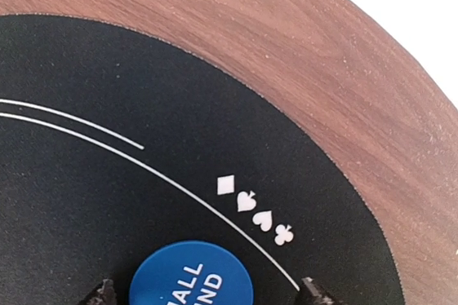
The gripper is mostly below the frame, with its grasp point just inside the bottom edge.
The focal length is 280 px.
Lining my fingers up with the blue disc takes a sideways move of 0.6 cm to the left.
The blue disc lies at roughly 9.6 cm from the camera.
